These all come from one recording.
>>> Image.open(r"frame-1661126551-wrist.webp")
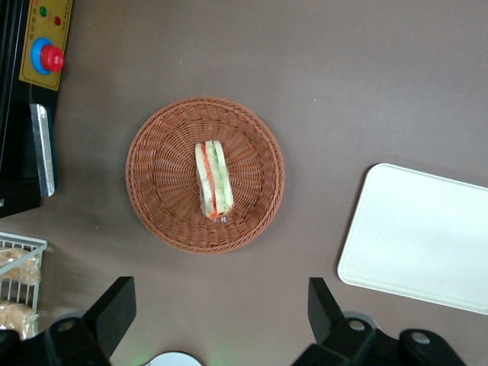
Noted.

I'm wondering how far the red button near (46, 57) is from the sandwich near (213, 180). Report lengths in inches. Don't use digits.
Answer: Fourteen inches
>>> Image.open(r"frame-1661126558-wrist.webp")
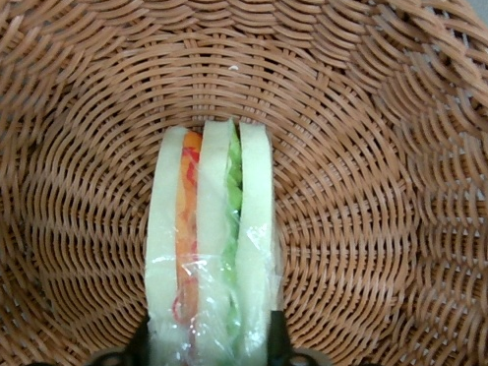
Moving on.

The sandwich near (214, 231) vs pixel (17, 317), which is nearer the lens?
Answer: The sandwich near (214, 231)
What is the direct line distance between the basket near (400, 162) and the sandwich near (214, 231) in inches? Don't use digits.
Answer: Four inches
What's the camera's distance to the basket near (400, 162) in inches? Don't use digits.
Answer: Seven inches
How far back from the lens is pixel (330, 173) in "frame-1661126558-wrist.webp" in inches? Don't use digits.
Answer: Seven inches
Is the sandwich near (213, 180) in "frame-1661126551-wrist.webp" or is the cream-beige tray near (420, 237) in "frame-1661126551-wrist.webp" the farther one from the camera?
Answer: The cream-beige tray
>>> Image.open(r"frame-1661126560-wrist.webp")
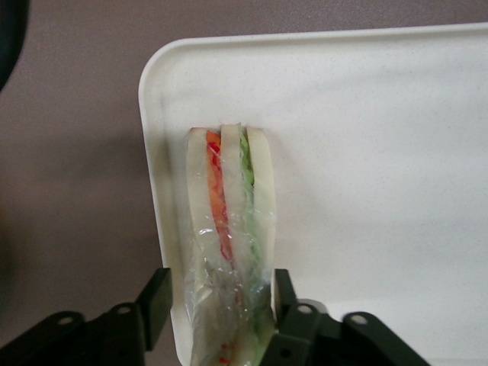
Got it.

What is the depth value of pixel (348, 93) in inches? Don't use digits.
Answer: Seven inches
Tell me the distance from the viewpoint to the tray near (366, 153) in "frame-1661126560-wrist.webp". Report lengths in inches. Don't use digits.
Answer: Eight inches
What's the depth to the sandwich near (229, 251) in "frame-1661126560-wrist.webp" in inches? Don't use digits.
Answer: Six inches
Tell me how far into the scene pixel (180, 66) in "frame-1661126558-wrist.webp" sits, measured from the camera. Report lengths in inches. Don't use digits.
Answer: Seven inches
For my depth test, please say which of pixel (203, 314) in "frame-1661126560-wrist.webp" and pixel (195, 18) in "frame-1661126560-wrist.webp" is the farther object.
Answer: Pixel (195, 18) in "frame-1661126560-wrist.webp"
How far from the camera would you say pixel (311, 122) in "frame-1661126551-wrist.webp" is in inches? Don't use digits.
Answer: Twenty-three inches
